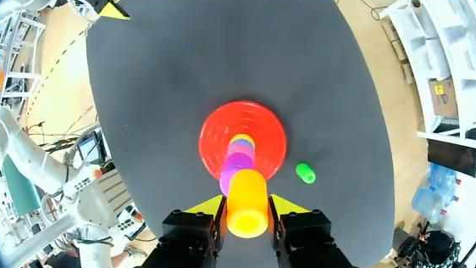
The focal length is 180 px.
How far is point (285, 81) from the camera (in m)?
0.344
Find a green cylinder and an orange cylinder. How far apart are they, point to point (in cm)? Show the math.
Green cylinder: at (303, 171), depth ≈ 33.4 cm
Orange cylinder: at (247, 219), depth ≈ 9.6 cm
Offset across the image ≈ 10.4 cm
Depth offset = 33.4 - 9.6 = 23.8 cm
Straight-line distance = sqrt(offset across the image^2 + depth offset^2) = sqrt(10.4^2 + 23.8^2) = 26.0 cm
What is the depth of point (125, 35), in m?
0.315
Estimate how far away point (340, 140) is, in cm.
36.0
